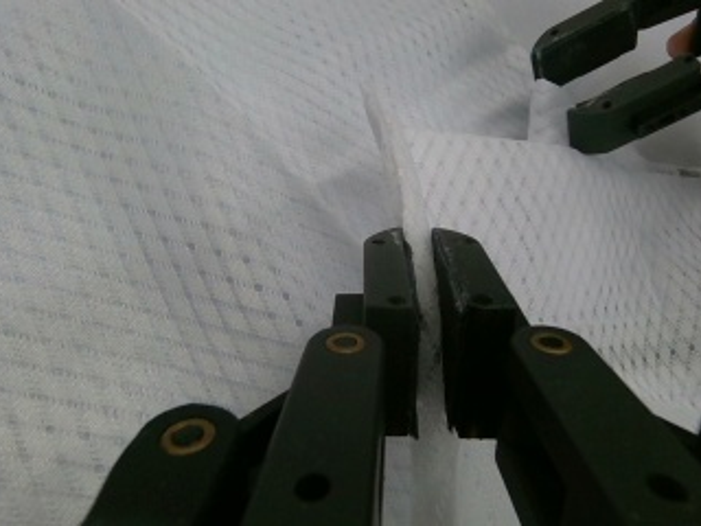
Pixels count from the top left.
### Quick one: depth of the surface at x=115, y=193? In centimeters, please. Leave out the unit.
13.4

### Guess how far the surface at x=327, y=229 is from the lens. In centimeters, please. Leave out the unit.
15.8

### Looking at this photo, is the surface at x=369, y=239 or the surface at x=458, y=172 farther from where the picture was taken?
surface at x=458, y=172

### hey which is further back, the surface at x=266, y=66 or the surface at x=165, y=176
surface at x=266, y=66

